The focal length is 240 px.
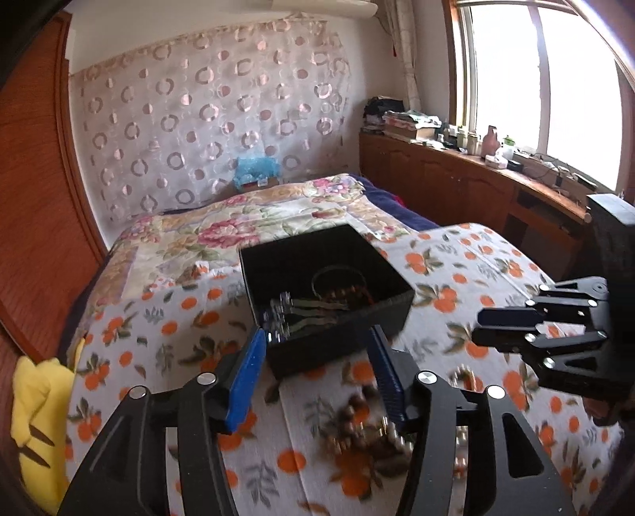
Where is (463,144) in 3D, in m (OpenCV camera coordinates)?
(1.028, -0.885, 1.328)

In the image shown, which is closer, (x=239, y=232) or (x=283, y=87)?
(x=239, y=232)

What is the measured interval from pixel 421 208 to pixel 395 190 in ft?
1.026

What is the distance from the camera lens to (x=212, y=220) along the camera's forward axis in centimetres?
110.9

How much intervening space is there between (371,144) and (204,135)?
137.9 cm

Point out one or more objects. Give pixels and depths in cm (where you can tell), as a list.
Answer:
- floral quilt (258, 222): 105.2 cm
- black open box (397, 308): 18.7 cm
- yellow plush toy (32, 405)
- jewelled hair comb (294, 314): 21.9 cm

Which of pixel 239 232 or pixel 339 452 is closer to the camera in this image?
pixel 339 452

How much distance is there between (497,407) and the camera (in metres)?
0.052

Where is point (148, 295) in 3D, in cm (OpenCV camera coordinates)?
(-22.7, 3.4, 27.1)

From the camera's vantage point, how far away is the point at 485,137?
1087 mm

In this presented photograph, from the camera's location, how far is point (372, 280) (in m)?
0.246

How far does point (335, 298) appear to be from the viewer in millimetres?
239

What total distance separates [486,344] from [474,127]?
2.076 meters

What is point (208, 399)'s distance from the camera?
0.064 meters

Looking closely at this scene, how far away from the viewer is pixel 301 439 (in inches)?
5.84

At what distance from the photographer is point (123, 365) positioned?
0.616 feet

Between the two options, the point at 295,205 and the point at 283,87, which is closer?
the point at 295,205

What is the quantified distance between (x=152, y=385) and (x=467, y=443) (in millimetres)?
280
